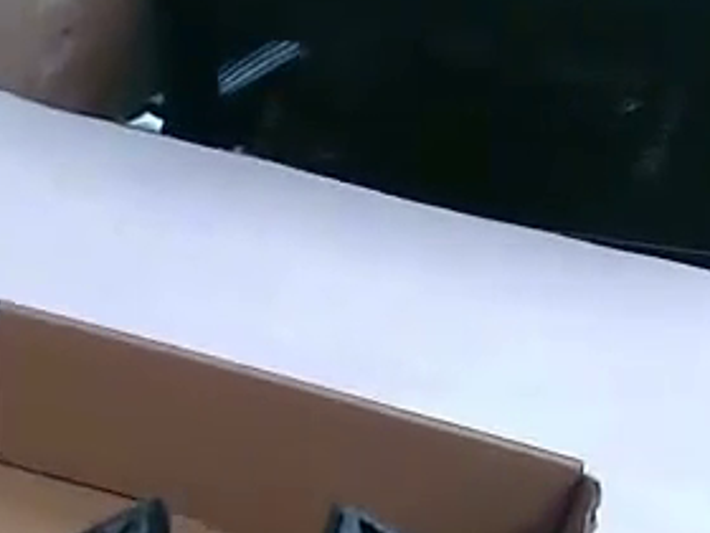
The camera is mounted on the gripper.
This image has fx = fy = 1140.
Would the spot at (602, 374) be farther from the viewpoint than the cardboard box at (270, 437)? True or false?
Answer:
True
Would the spot at (536, 270) be farther from the viewpoint than the spot at (490, 120)? True or false?
Answer:
False
Would the spot at (69, 222) be farther from the viewpoint than the spot at (135, 450)? True or false?
Answer:
True
Would the spot at (242, 107) be farther from the viewpoint than the spot at (264, 303)? True or false?
Answer:
True
I need the actual distance from the cardboard box at (270, 437) to the spot at (135, 450), not the on-screen one. [centimeters]
Answer:
3.9 cm
